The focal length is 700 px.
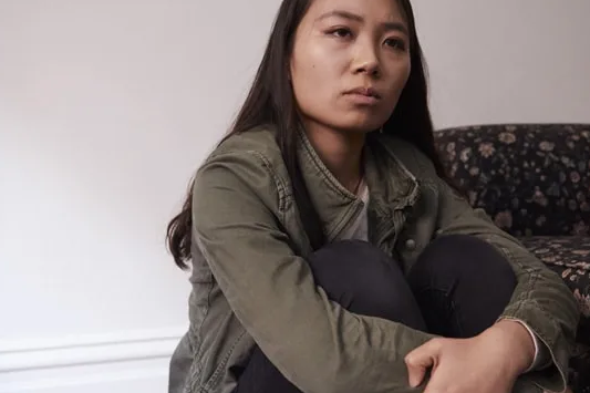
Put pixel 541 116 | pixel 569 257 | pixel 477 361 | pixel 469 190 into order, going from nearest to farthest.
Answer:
pixel 477 361 < pixel 569 257 < pixel 469 190 < pixel 541 116

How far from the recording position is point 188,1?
1398 millimetres

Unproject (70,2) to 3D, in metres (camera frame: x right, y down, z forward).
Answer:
(-0.42, -0.36, 1.34)

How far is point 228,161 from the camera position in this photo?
0.76 meters

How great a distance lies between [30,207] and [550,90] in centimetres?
121

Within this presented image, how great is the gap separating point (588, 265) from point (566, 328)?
0.27 m

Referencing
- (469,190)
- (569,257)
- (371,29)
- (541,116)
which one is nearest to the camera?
(371,29)

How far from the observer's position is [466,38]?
5.25 ft

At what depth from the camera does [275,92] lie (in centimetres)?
85

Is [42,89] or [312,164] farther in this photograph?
[42,89]

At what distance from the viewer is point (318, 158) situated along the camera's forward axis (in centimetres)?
83

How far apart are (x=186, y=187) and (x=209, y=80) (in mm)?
222

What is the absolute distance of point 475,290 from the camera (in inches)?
29.9

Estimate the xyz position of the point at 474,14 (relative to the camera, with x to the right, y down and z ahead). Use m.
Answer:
(0.42, -0.42, 1.60)

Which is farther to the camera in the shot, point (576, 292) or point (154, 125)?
point (154, 125)

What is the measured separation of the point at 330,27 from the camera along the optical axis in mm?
806

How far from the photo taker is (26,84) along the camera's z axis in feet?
4.35

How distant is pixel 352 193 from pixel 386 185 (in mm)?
62

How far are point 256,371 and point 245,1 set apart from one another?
92 centimetres

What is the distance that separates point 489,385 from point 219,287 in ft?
0.99

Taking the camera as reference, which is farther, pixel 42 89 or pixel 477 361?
pixel 42 89

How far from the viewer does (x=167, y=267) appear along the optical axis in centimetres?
142

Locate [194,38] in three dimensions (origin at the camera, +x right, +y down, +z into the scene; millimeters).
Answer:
(-199, -315, 1405)
